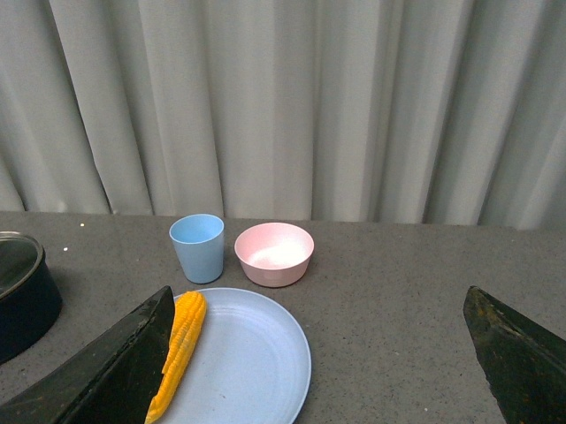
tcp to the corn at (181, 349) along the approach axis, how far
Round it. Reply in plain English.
It's 18 cm.

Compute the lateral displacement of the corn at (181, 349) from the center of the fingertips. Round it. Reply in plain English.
I'd say 12 cm to the left.

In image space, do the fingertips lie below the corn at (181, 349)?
No.

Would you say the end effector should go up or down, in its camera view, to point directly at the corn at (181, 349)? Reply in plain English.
Down, in its own frame.

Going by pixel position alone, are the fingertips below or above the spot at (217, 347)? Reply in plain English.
The fingertips appear above the spot at (217, 347) in the photo.

